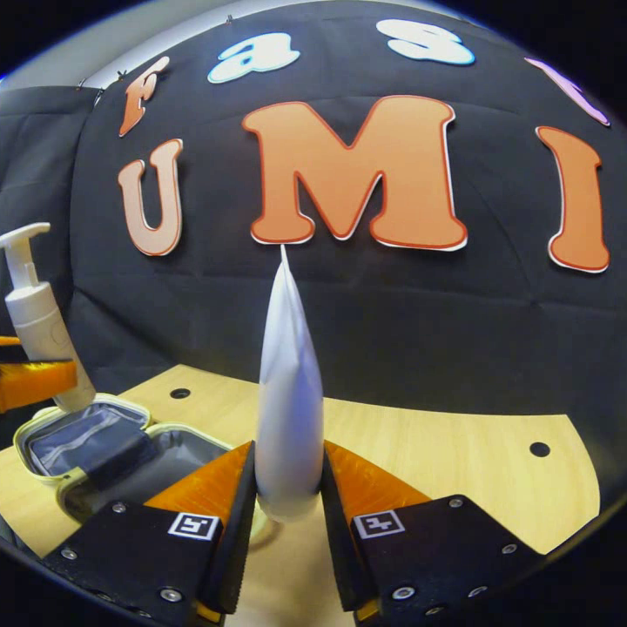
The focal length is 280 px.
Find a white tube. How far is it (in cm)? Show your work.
Position in the image: (289, 428)
Edge pixels: (260, 383), (320, 383)
Size in pixels = 320 − 260 = 60 px
Physical size ≈ 2.1 cm
Distance from the camera = focal length × physical size / size in pixels = 280 × 2.1 / 60 = 9.8 cm
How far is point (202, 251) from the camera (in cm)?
52.6
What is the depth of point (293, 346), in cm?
9.2
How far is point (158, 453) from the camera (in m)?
0.388
